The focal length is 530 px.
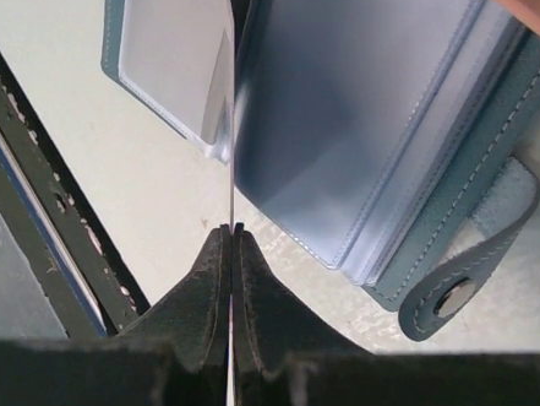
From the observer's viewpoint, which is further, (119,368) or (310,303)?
(310,303)

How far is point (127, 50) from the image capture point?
0.203m

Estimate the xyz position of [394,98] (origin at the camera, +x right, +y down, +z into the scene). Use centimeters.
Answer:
(3.1, -2.6, 13.5)

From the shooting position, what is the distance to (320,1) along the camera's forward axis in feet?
0.453

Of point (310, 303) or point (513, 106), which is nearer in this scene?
point (513, 106)

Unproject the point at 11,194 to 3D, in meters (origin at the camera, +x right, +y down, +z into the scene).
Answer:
(-0.186, -0.006, 0.367)

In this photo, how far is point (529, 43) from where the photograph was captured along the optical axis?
0.113m

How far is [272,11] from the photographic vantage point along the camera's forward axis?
148mm

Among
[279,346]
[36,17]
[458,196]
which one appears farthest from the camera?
[36,17]

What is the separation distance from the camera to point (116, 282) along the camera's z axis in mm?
303

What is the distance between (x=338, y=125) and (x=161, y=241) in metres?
0.136

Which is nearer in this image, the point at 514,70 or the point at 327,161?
the point at 514,70

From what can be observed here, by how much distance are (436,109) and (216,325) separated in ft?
0.257

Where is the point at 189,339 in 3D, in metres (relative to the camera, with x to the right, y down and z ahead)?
(-0.012, 0.020, 0.076)

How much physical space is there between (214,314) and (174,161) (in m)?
0.146

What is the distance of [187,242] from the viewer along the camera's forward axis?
9.49 inches

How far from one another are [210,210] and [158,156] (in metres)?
0.036

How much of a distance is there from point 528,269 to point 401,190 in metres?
0.036

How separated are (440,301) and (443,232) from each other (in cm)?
4.6

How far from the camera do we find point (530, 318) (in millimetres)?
142

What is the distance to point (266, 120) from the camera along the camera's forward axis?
0.544 ft

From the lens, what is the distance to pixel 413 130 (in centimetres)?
13.5

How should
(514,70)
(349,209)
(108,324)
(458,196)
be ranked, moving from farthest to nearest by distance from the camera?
(108,324) → (349,209) → (458,196) → (514,70)
